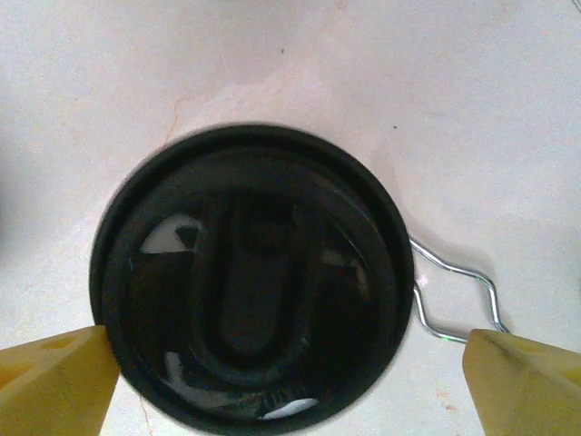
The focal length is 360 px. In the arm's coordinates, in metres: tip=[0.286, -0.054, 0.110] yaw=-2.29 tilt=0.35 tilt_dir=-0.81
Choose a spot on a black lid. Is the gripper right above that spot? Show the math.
Black lid: pixel (250, 318)
Where the gripper would land: (293, 345)
Gap right in the picture ≈ -0.012 m
Gap up in the picture ≈ 0.007 m
Picture right, in the arm's axes = (cos(yaw), sin(yaw)) = (cos(-2.29), sin(-2.29)) = (-0.659, -0.752)
Picture up, in the arm's axes = (-sin(yaw), cos(yaw)) = (0.752, -0.659)
Move = gap right * picture right + gap up * picture up = -0.012 * (-0.659, -0.752) + 0.007 * (0.752, -0.659) = (0.013, 0.004) m
Target = tip + move = (0.286, -0.054) + (0.013, 0.004) = (0.299, -0.050) m
Length of the move = sqrt(0.013^2 + 0.004^2) = 0.014 m
Lined up (within 0.02 m)? 0.014 < 0.02, so yes
